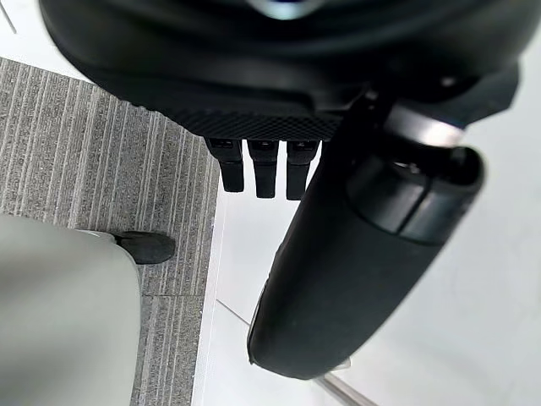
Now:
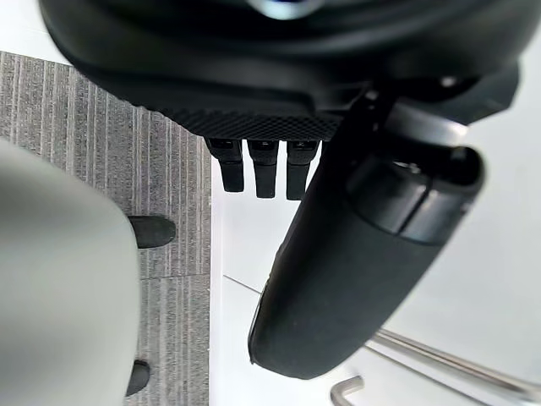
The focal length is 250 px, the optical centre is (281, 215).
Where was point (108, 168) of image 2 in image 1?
[117, 183]
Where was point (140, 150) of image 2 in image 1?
[151, 168]
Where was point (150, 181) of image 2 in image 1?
[156, 198]
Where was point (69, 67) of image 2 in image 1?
[93, 85]
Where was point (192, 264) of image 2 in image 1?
[187, 284]
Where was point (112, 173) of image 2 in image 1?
[120, 188]
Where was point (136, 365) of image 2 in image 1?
hidden
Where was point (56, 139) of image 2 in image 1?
[70, 151]
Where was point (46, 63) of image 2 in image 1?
[71, 79]
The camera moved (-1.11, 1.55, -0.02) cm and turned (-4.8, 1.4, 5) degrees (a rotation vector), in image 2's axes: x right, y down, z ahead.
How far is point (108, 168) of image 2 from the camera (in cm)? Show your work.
Same point in image 1: (117, 183)
Lens distortion: small
Corrected for the turn = (117, 183) rotated by (4.8, -1.4, -5) degrees = (103, 176)
Shift in y = 176 - 168 = 8 px, too small to triangulate
Depth by eye ≈ 52.7 cm
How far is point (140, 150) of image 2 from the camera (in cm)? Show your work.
Same point in image 1: (151, 168)
Lens distortion: small
Corrected for the turn = (151, 168) rotated by (4.8, -1.4, -5) degrees = (136, 157)
Shift in y = 157 - 150 = 7 px, too small to triangulate
Depth by eye ≈ 55.9 cm
